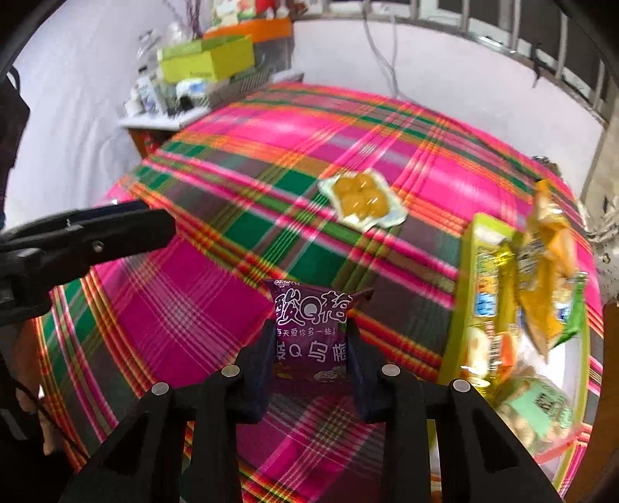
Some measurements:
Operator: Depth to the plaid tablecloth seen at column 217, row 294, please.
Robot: Looking through the camera, the plaid tablecloth seen at column 217, row 294 is about 0.176 meters away.
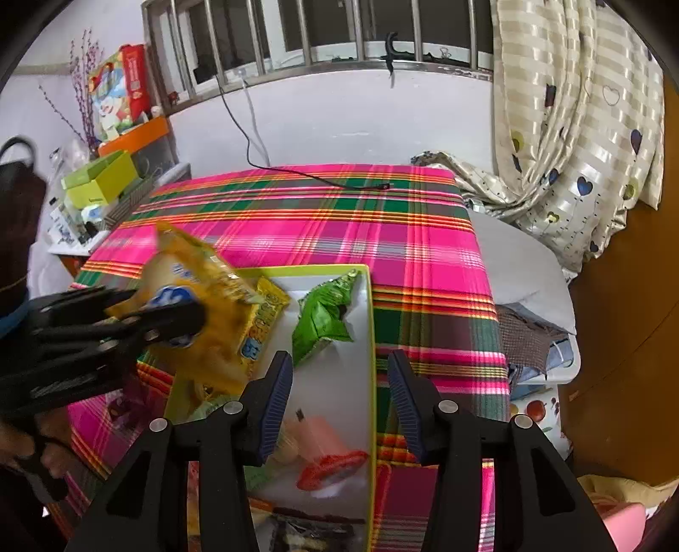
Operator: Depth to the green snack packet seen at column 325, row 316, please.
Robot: Looking through the camera, the green snack packet seen at column 325, row 316 is about 0.194 meters away.
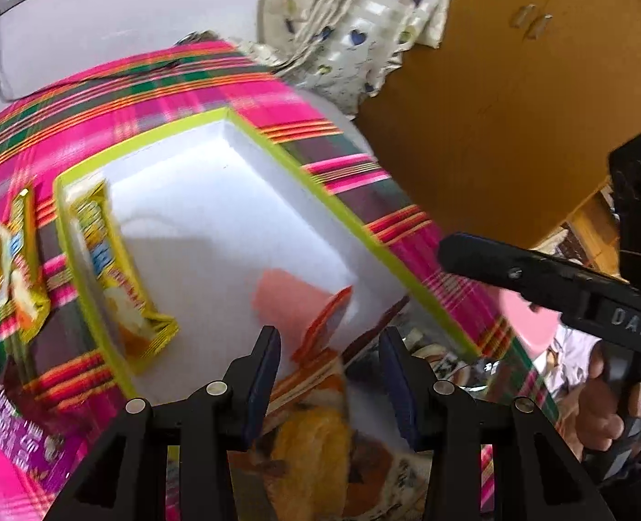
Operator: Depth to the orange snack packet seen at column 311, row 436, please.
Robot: Looking through the camera, the orange snack packet seen at column 311, row 436 is about 0.088 meters away.
